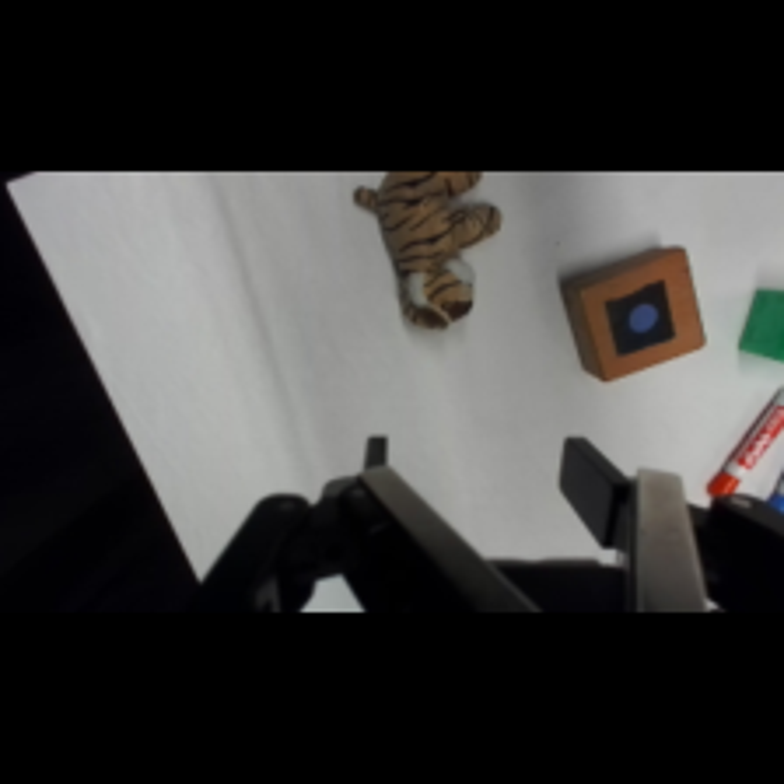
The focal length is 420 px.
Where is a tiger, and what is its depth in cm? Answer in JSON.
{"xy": [421, 232], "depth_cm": 31.8}
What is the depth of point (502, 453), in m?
0.43
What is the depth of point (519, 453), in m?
0.42
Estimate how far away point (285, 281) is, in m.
0.39
